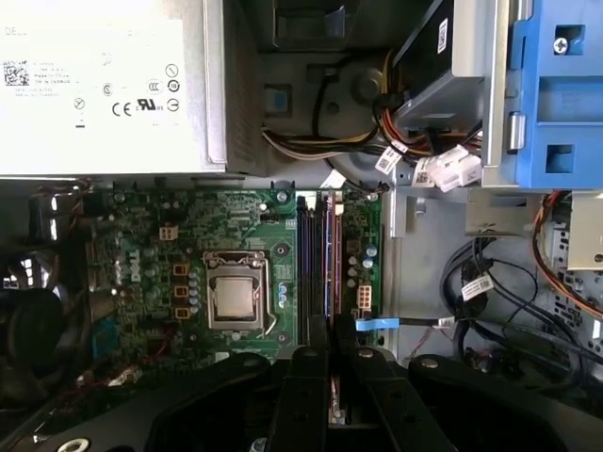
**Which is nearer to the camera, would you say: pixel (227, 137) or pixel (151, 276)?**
Pixel (227, 137).

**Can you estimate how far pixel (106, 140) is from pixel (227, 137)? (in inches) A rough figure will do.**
Around 2 in.

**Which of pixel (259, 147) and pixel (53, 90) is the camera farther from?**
Pixel (259, 147).

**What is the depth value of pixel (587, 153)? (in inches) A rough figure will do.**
Around 6 in.

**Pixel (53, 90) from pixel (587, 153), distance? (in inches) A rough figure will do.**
Around 8 in.

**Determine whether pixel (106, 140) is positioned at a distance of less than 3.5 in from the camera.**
No.

